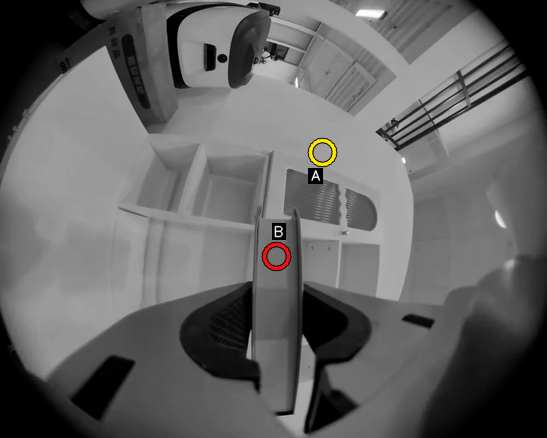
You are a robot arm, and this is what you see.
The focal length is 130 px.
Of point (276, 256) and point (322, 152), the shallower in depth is point (276, 256).
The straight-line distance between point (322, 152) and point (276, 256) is 105.5 cm.
